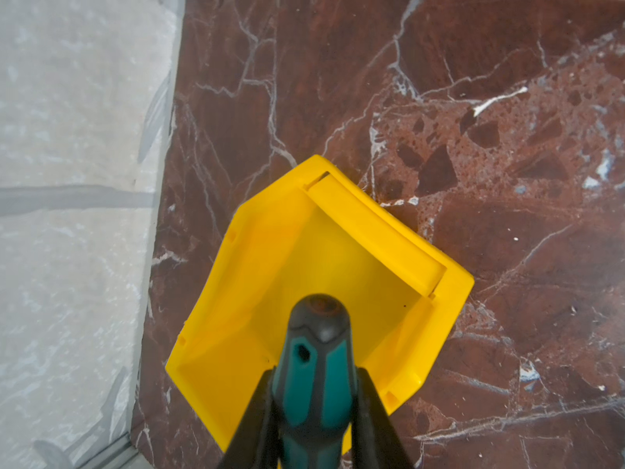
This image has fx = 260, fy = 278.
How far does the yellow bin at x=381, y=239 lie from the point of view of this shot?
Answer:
approximately 15.1 centimetres
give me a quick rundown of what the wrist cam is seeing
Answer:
The camera looks down at an open yellow plastic bin sitting on a reddish-brown, white-veined stone surface. A teal and dark grey tool handle sits between dark gripper fingers at the bottom, in front of the bin. Pale tile-like flooring or paneling with grey joints shows along the left side.
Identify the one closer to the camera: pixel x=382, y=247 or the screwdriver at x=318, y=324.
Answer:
the screwdriver at x=318, y=324
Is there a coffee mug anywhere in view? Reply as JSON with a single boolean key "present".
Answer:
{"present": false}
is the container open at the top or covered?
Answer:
It's open at the top, with no cover on it.
